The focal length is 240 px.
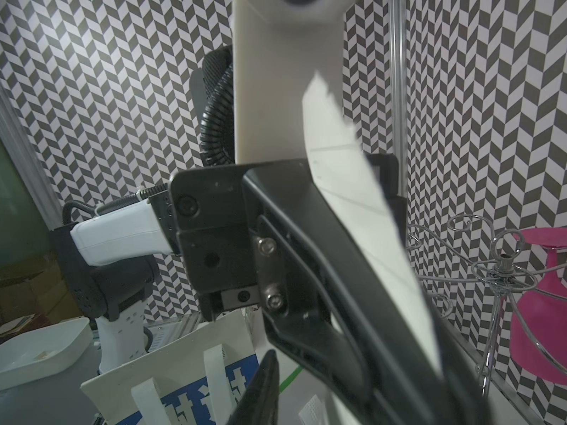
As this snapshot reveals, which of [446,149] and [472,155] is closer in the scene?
[472,155]

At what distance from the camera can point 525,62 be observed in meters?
0.334

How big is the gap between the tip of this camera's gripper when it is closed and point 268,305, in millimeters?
24

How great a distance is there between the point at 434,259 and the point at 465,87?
391mm

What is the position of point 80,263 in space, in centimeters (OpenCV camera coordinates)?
(-26.7, 6.4, 33.3)

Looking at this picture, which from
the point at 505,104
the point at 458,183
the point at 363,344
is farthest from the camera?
the point at 458,183

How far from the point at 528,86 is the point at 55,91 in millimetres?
1008

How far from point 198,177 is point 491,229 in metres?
0.543

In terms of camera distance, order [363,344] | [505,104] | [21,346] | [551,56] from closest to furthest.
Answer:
[363,344] → [551,56] → [505,104] → [21,346]

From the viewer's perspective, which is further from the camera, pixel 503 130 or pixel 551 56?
pixel 503 130

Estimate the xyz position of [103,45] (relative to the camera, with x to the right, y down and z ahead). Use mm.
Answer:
(-439, -380, 636)

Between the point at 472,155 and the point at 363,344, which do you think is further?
the point at 472,155

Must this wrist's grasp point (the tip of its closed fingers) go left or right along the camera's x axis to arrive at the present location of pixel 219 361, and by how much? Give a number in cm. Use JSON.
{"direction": "left", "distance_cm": 9.7}

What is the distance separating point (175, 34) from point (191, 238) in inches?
27.57

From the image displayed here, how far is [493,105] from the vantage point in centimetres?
39.3

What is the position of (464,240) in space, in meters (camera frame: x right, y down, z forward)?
(0.405, 0.059, 0.500)

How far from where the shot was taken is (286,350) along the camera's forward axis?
0.283ft

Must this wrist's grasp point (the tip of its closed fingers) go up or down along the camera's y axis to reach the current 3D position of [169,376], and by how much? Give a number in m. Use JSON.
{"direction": "down", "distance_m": 0.159}

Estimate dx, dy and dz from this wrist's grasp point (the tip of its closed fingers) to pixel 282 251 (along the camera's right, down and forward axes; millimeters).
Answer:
(-7, -40, 0)

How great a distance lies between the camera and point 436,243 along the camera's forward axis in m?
0.594

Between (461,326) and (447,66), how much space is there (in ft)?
1.858

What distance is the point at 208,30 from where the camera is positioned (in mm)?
620

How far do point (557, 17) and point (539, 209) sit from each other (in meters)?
0.238

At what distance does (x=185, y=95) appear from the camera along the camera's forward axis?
2.160ft

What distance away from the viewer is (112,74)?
652mm

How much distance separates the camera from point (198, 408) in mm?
346

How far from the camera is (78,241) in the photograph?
12.87 inches
